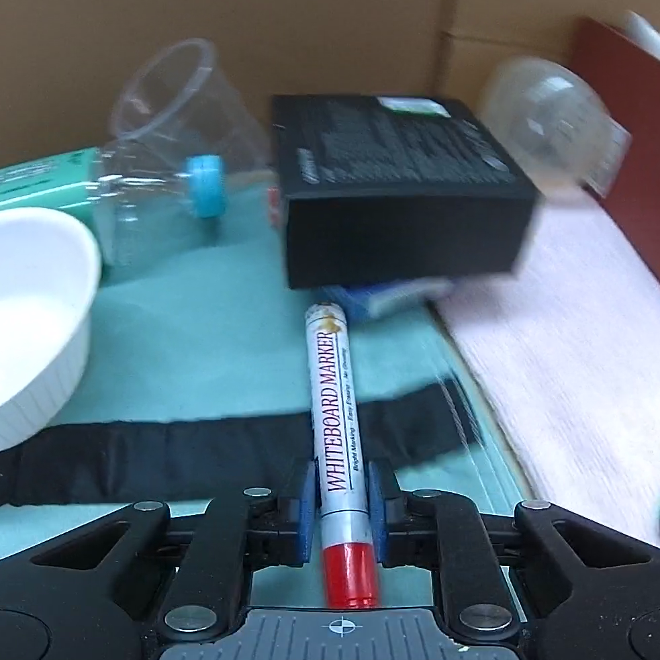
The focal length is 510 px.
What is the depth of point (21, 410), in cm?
14.4
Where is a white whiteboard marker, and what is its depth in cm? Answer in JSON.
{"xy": [336, 407], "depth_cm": 15.5}
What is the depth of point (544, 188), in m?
0.284
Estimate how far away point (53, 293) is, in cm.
20.0
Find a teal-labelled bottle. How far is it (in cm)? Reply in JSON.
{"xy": [76, 199], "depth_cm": 20.0}
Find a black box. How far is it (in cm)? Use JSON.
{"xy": [399, 192], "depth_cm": 17.6}
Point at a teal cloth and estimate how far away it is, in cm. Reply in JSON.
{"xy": [197, 360], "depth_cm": 20.3}
